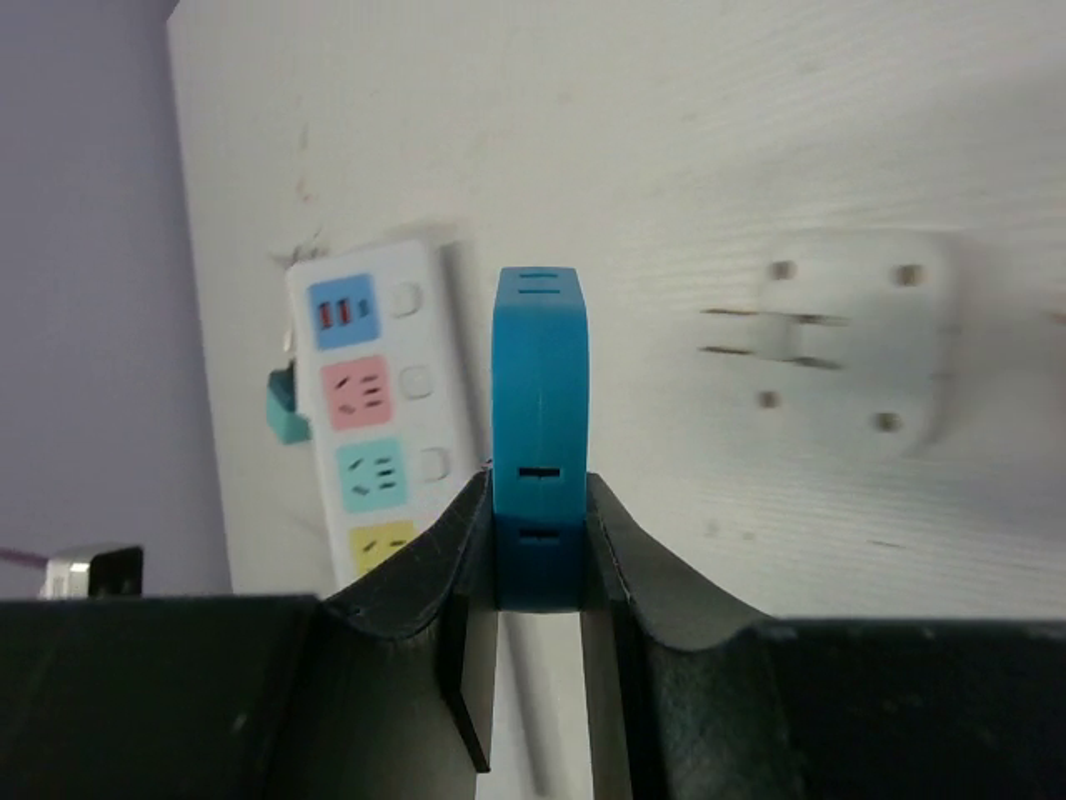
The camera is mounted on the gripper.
- Looking at the blue plug located at 537,384, how wide is it?
- It measures about 1.6 cm.
- What would the blue plug located at 537,384 measure tip to tip?
- Best guess, 6.8 cm.
- Distance, the blue plug located at 537,384 to the white plug located at 858,342?
- About 11.5 cm, straight-line.
- Which one's further back, the white plug located at 858,342 or the blue plug located at 537,384?
- The white plug, by depth.
